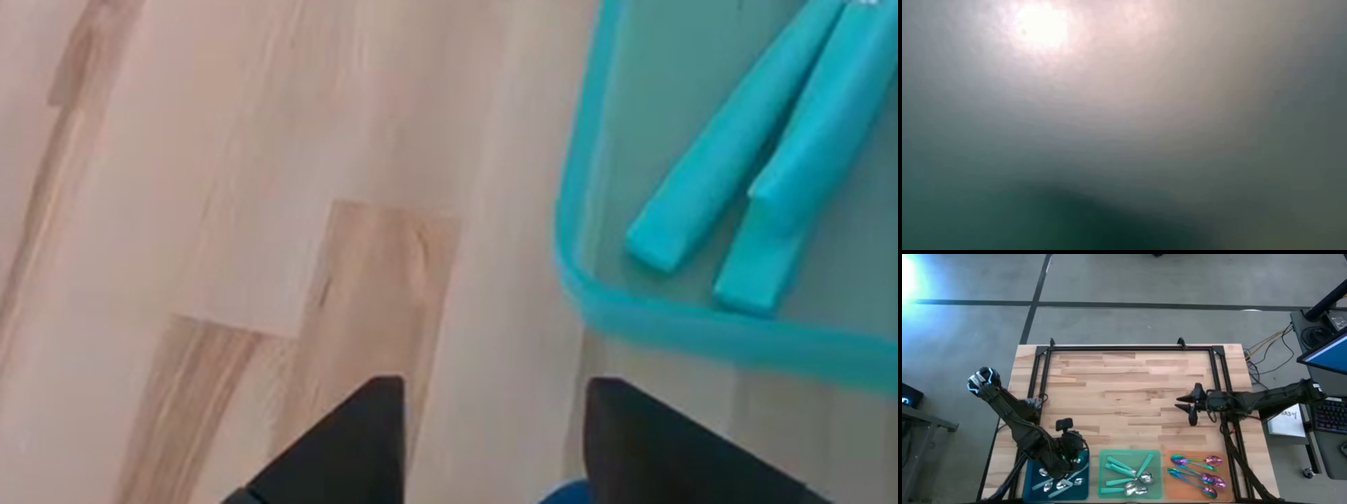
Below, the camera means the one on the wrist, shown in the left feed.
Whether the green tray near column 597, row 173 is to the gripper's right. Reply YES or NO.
YES
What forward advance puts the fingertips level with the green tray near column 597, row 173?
About 18.0 cm along the axis.
